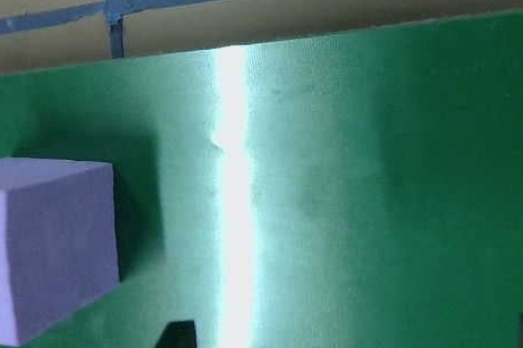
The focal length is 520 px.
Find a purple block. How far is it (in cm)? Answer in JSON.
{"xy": [33, 257], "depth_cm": 20.3}
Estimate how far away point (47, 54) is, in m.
0.323
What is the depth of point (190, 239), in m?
0.232
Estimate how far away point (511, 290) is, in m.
0.196
